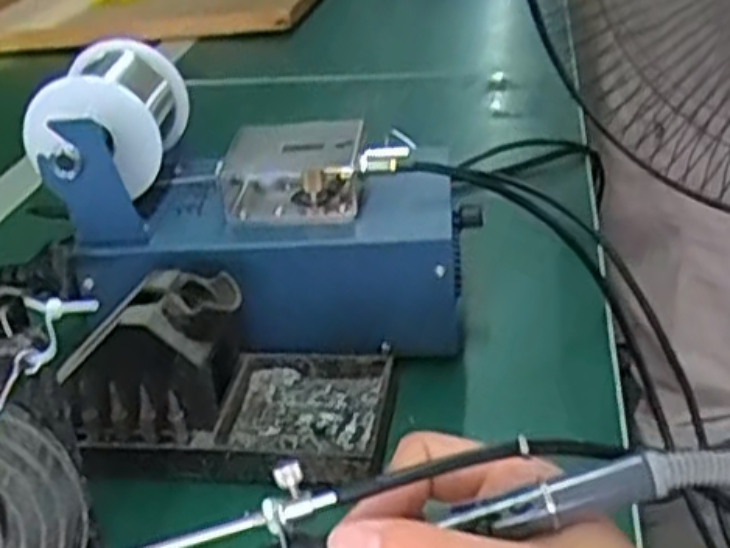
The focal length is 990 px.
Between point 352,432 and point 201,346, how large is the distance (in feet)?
0.249

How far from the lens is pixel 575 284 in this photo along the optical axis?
20.43 inches

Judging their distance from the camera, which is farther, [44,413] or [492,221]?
[492,221]

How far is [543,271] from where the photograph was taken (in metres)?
0.524

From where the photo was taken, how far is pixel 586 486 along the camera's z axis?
275 mm

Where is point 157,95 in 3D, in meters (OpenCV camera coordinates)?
(-0.110, -0.095, 0.525)

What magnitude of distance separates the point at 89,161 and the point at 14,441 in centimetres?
17.8

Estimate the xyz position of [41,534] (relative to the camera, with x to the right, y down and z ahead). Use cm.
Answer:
(-10.4, 8.4, 31.8)

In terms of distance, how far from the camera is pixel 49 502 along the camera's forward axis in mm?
315

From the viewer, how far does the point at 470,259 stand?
55.0 cm

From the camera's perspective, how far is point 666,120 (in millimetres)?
610

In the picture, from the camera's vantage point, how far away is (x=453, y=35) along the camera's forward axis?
1347mm

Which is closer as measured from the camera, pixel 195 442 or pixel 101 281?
pixel 195 442

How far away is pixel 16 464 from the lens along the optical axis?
0.305m

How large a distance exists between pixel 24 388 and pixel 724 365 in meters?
1.268

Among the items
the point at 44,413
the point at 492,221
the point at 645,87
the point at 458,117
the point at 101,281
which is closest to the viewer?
the point at 44,413

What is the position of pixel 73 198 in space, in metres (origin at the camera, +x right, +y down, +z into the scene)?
(-0.134, -0.035, 0.454)

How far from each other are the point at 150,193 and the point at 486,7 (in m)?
0.887

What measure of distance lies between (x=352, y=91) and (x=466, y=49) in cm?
49.0

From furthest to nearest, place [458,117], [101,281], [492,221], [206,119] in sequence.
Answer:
[206,119]
[458,117]
[492,221]
[101,281]

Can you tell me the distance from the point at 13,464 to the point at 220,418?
131 millimetres

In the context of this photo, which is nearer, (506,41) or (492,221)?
(492,221)

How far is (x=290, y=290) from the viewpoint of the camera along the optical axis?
0.466 m
